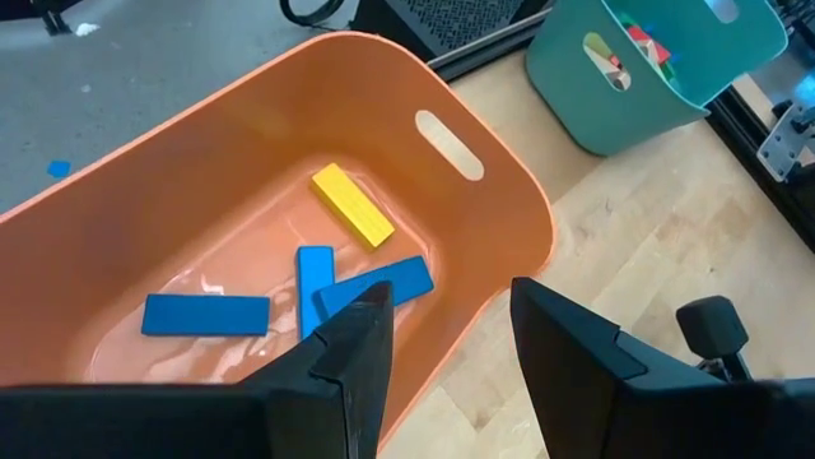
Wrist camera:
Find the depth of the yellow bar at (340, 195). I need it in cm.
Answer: 31.6
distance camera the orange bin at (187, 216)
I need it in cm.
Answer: 25.1
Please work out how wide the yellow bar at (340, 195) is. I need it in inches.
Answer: 1.0
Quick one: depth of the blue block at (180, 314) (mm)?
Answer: 252
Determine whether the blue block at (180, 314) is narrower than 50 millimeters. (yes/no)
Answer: Yes
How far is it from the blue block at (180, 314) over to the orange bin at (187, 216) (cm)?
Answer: 6.1
